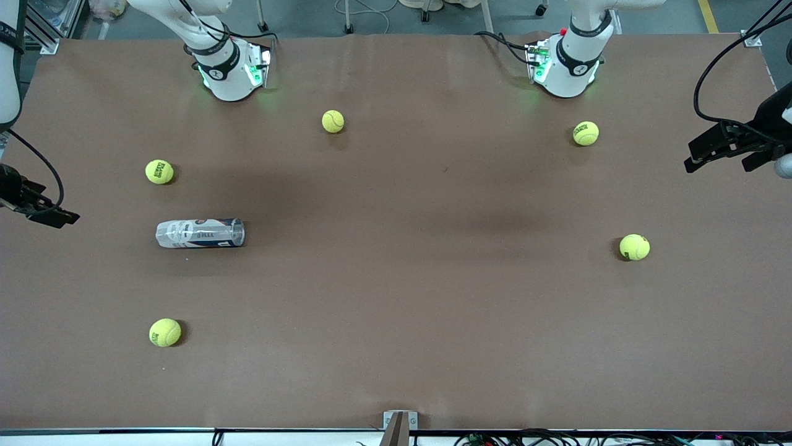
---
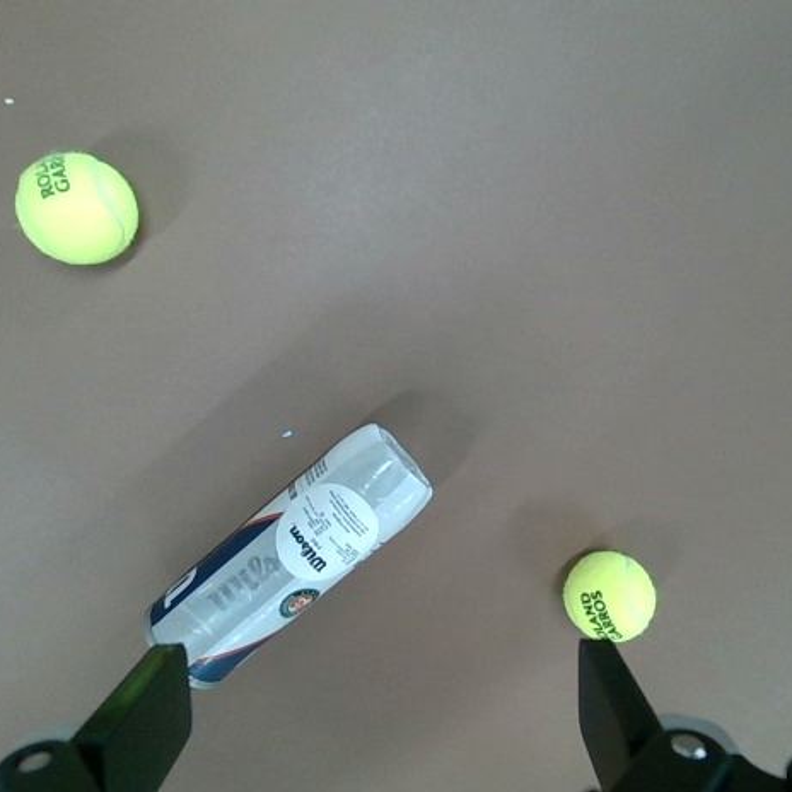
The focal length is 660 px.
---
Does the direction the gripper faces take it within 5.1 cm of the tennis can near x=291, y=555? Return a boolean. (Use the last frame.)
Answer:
false
